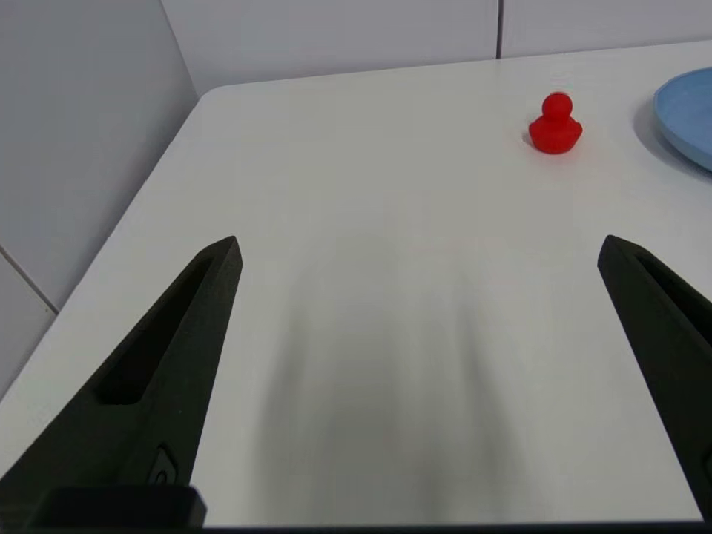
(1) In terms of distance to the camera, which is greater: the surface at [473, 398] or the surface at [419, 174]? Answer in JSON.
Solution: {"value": "surface at [419, 174]"}
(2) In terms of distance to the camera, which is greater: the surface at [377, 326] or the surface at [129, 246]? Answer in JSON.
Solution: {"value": "surface at [129, 246]"}
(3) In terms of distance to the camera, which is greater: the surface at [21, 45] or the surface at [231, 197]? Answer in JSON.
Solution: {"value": "surface at [231, 197]"}
